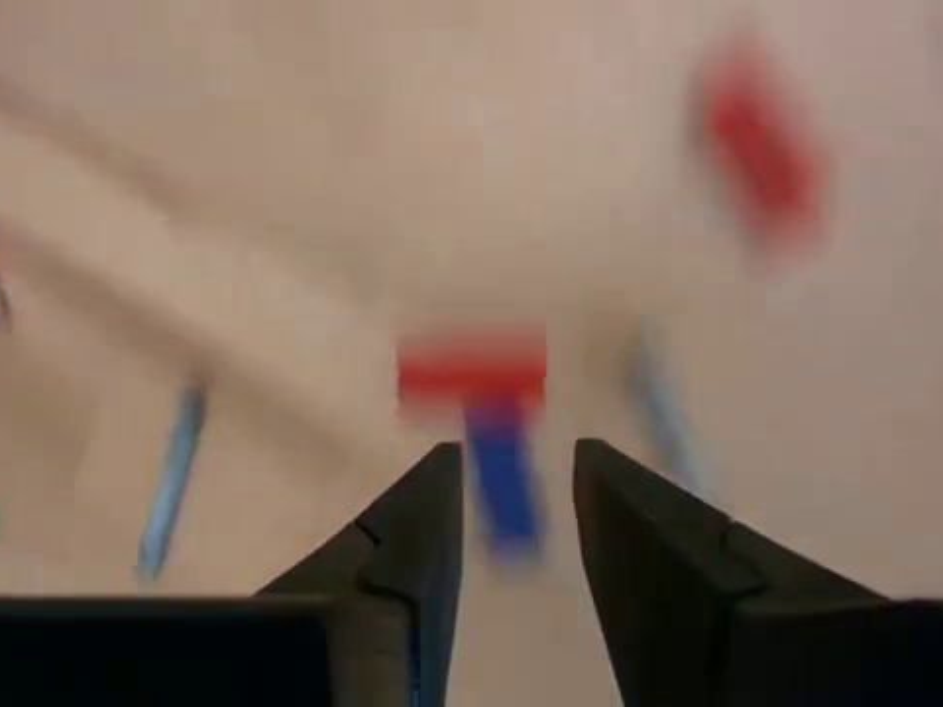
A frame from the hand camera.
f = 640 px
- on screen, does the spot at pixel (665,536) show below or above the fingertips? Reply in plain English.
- In the camera image, the spot at pixel (665,536) is below the fingertips.
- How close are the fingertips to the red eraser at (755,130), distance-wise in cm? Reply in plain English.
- I estimate 13.8 cm.
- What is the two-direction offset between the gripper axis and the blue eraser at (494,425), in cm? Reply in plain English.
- It's 0.3 cm right and 4.3 cm down.
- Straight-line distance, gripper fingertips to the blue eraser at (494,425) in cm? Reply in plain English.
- The blue eraser at (494,425) is 11.0 cm away.
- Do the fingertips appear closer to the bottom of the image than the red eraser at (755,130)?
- Yes.
